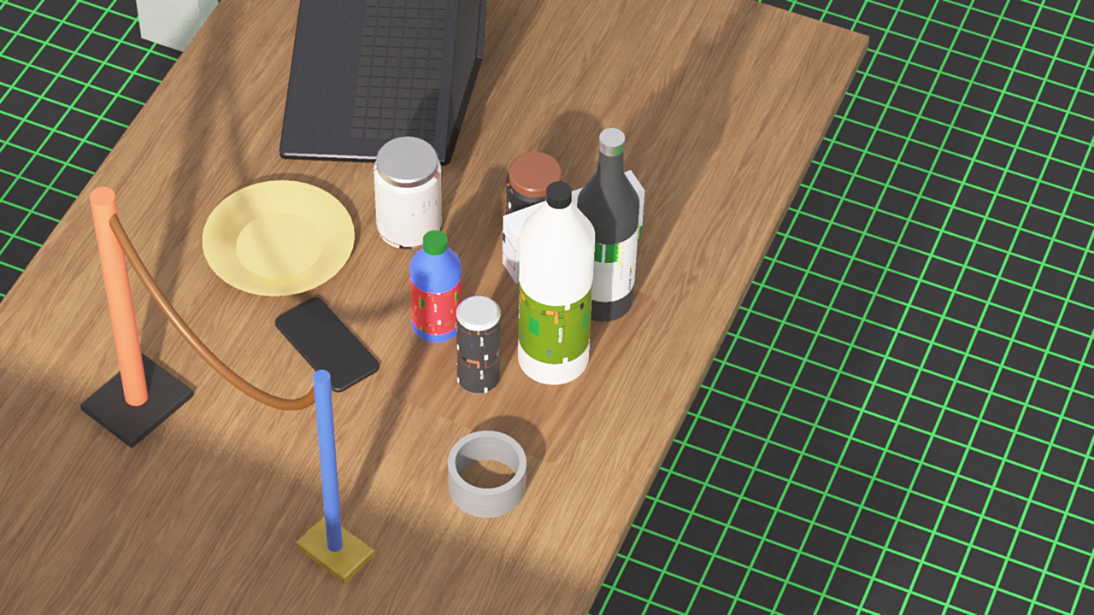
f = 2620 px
What's the straight distance from the can at x=478, y=344 over to the bottle at x=555, y=289?

0.13 meters

how far is pixel x=434, y=599 from pixel x=295, y=36 in real life

0.92 meters

Tell me the distance between the camera and the bottle at x=555, y=289.

3.08 meters

Distance of the can at x=478, y=344 from the lens?

3.14 meters

Which is nearer to us in this shot, pixel x=434, y=599 or pixel x=295, y=36?

pixel x=434, y=599

How far is pixel x=854, y=88 from where the picture was taken?

4.58 meters

Guess how far pixel x=932, y=354 is from the lens.

4.22 meters

